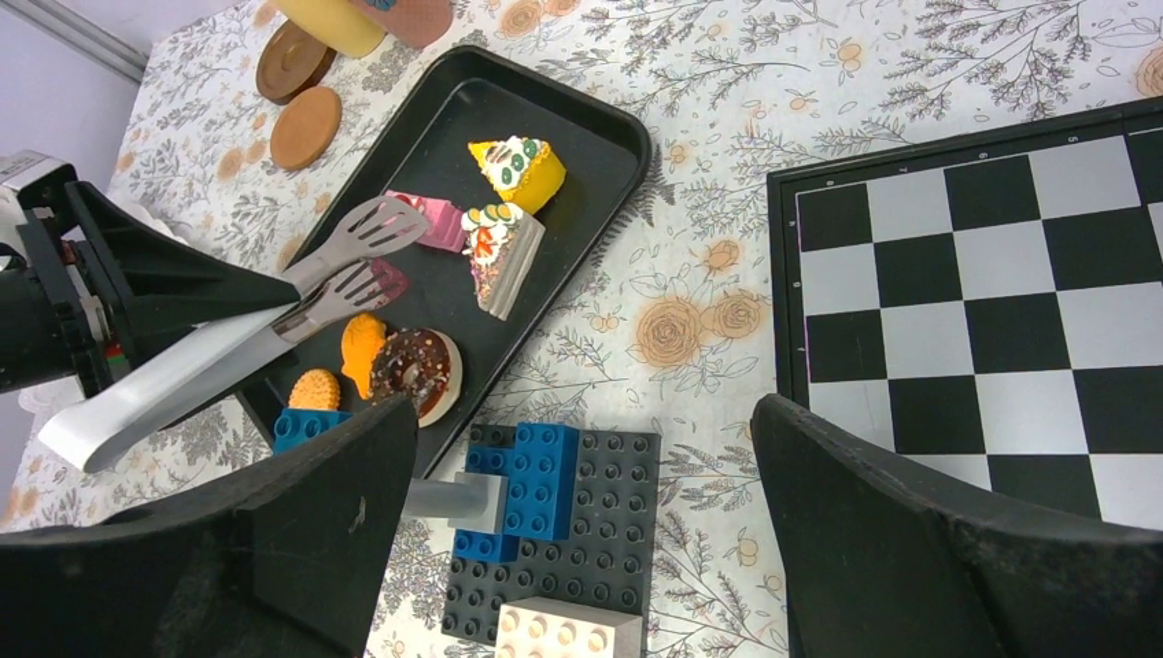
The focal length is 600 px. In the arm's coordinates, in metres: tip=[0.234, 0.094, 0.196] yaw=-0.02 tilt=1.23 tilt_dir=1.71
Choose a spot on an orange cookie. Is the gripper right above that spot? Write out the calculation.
Orange cookie: pixel (317, 387)
Spot straight below the gripper: (745, 472)
Offset right in the image ≈ -0.313 m
Offset up in the image ≈ 0.076 m
Image right, in the arm's axes = (cos(yaw), sin(yaw)) = (cos(-0.02), sin(-0.02)) = (1.000, -0.020)
Image up, in the arm's axes = (-sin(yaw), cos(yaw)) = (0.020, 1.000)
Move = offset right × image right + offset up × image up = -0.313 × (1.000, -0.020) + 0.076 × (0.020, 1.000) = (-0.311, 0.082) m
Target = tip + move = (0.234, 0.094) + (-0.311, 0.082) = (-0.077, 0.176) m
Length of the move = √((-0.311)² + 0.082²) = 0.322 m
Lined up (within 0.02 m)? 0.322 ≥ 0.02, so no
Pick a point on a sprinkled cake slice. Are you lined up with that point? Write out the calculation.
Sprinkled cake slice: pixel (506, 232)
Spot straight below the gripper: (745, 472)
Offset right in the image ≈ -0.133 m
Offset up in the image ≈ 0.157 m
Image right, in the arm's axes = (cos(yaw), sin(yaw)) = (cos(-0.02), sin(-0.02)) = (1.000, -0.020)
Image up, in the arm's axes = (-sin(yaw), cos(yaw)) = (0.020, 1.000)
Move = offset right × image right + offset up × image up = -0.133 × (1.000, -0.020) + 0.157 × (0.020, 1.000) = (-0.130, 0.160) m
Target = tip + move = (0.234, 0.094) + (-0.130, 0.160) = (0.104, 0.254) m
Length of the move = √((-0.130)² + 0.160²) = 0.206 m
Lined up (within 0.02 m)? 0.206 ≥ 0.02, so no
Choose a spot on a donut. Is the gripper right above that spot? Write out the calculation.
Donut: pixel (417, 370)
Spot straight below the gripper: (745, 472)
Offset right in the image ≈ -0.200 m
Offset up in the image ≈ 0.072 m
Image right, in the arm's axes = (cos(yaw), sin(yaw)) = (cos(-0.02), sin(-0.02)) = (1.000, -0.020)
Image up, in the arm's axes = (-sin(yaw), cos(yaw)) = (0.020, 1.000)
Move = offset right × image right + offset up × image up = -0.200 × (1.000, -0.020) + 0.072 × (0.020, 1.000) = (-0.199, 0.076) m
Target = tip + move = (0.234, 0.094) + (-0.199, 0.076) = (0.035, 0.170) m
Length of the move = √((-0.199)² + 0.076²) = 0.213 m
Lined up (within 0.02 m)? 0.213 ≥ 0.02, so no
